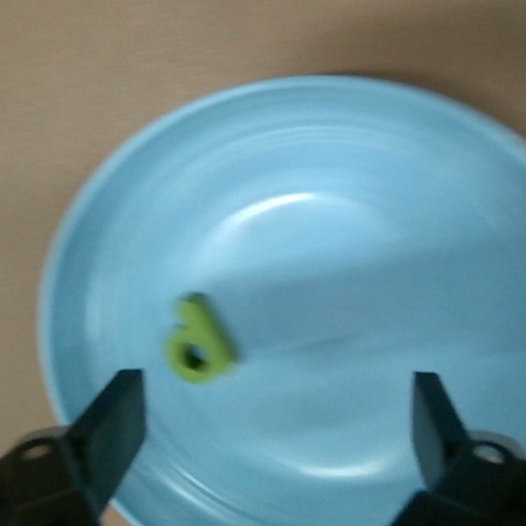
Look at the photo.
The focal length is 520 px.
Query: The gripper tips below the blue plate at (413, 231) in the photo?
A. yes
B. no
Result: A
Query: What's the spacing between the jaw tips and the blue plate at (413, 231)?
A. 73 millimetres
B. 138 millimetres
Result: A
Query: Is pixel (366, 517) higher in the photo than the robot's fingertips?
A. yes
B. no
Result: B
